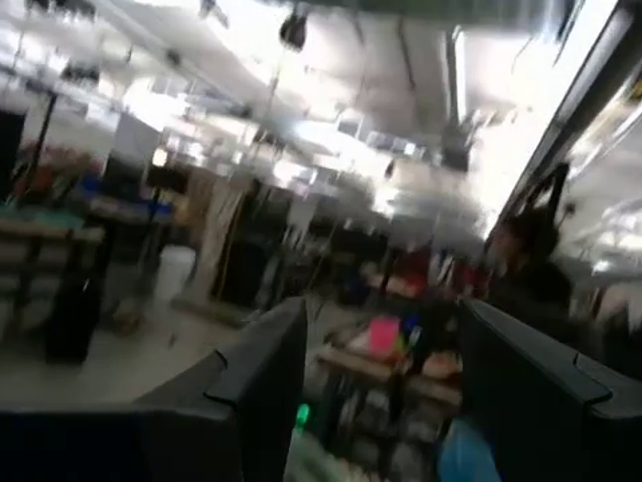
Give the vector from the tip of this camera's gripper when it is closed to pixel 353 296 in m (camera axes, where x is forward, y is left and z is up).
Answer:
(5.077, -0.382, -0.645)

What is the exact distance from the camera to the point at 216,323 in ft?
16.727

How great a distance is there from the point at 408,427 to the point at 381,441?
17.9 centimetres

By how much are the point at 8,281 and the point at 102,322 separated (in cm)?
81.2

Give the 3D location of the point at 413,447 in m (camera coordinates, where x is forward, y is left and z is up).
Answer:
(2.510, -0.551, -1.221)

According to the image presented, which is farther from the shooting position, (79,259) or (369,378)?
(79,259)

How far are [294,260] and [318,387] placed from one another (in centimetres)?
315.4

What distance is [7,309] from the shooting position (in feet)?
12.232

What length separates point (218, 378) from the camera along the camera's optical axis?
0.216ft

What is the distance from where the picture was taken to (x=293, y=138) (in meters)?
5.479

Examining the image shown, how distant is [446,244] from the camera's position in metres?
5.161

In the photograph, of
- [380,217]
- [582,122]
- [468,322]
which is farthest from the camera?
[380,217]

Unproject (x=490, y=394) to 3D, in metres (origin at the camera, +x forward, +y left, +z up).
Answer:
(0.085, -0.034, -0.031)

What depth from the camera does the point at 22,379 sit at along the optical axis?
8.982ft

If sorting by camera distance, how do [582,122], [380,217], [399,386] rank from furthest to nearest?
[380,217], [582,122], [399,386]

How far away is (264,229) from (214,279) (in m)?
0.874

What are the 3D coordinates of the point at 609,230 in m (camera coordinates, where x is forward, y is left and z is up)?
(4.518, -3.152, 0.111)

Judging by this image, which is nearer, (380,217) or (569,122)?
(569,122)

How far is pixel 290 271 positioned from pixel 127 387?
264.2 cm

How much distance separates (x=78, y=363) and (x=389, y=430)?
2.228 meters

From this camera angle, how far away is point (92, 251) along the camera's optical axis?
3873 millimetres

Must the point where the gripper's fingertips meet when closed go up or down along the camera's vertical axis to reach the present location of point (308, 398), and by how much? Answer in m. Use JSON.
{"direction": "down", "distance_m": 0.807}

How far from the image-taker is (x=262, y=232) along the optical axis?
5.497 meters

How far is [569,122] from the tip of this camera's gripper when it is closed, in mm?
2722

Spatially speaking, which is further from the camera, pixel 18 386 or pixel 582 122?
pixel 18 386

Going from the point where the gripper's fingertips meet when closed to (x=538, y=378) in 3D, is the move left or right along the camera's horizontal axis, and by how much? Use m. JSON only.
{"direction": "right", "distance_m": 0.018}

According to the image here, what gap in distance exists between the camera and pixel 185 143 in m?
5.534
